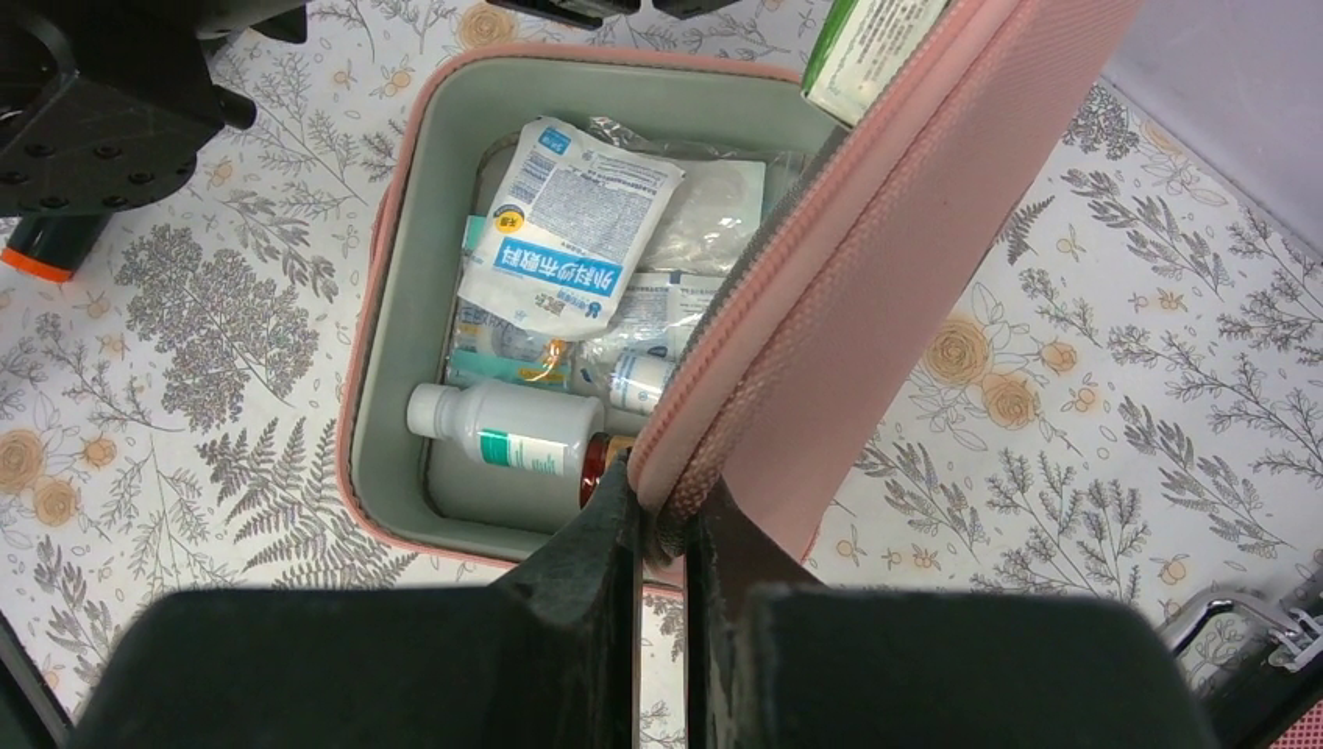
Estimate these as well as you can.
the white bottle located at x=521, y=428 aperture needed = 1.6 inches.
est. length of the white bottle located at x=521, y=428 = 3.9 inches.
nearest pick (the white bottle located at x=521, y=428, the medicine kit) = The medicine kit.
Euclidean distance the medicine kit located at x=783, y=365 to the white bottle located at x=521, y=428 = 10.2 inches.
